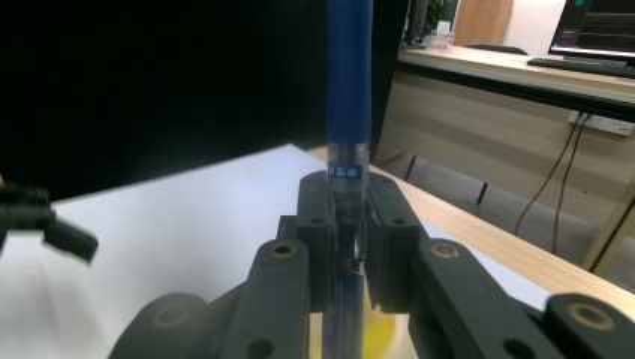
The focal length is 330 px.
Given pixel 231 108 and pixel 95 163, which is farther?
pixel 231 108

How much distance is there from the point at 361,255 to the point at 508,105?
1.483 meters

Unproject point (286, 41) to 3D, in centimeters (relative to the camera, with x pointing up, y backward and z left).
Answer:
(39.2, -92.2, 8.6)

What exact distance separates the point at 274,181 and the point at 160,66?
47.7cm

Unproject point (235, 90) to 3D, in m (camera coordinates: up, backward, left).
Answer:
(0.242, -0.887, 0.221)

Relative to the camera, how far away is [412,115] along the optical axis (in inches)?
65.14

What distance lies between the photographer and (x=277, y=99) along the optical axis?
0.975 m

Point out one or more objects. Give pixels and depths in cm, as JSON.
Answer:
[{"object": "blue pen", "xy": [348, 96], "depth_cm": 8.0}]

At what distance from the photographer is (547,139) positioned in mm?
1251

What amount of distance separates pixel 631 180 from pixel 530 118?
373 mm

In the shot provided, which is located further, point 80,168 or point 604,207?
point 604,207

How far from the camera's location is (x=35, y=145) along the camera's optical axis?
67.3cm

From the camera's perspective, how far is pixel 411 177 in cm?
201.3

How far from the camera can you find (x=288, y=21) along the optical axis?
35.61 inches

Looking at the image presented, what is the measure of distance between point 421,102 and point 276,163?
1.244 meters

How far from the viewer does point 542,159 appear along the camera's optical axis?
4.195ft

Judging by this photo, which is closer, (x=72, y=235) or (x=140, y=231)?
(x=72, y=235)

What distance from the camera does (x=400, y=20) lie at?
46.05 inches
